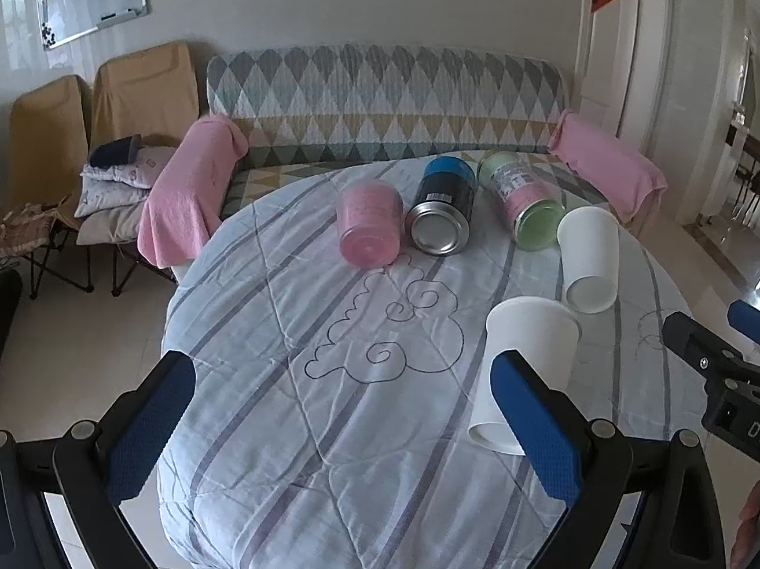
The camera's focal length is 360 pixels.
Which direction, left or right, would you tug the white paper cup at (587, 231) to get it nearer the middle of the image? left
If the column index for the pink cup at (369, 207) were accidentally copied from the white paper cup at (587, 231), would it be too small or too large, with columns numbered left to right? too large
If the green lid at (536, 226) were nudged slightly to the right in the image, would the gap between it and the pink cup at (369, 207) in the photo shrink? no
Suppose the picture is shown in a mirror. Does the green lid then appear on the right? no
